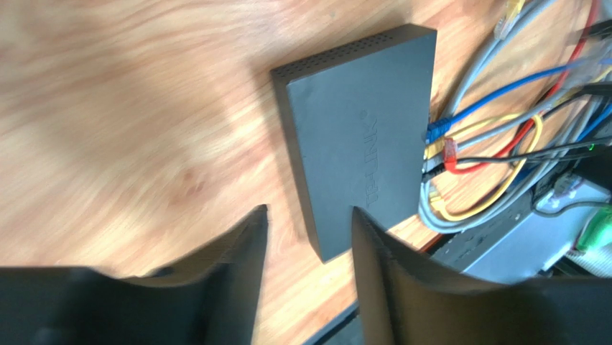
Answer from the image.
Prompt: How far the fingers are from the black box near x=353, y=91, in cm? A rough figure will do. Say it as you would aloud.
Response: eight centimetres

